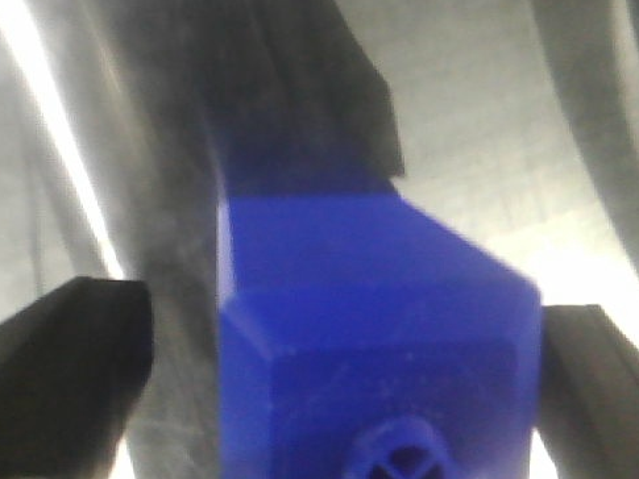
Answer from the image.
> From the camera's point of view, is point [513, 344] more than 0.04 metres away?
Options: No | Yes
Yes
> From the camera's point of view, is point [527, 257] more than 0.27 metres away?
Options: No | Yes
No
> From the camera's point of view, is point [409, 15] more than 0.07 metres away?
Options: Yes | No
Yes
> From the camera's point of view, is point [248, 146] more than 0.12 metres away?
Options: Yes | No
Yes
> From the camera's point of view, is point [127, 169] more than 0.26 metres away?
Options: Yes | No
No
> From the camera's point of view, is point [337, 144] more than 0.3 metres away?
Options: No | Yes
No
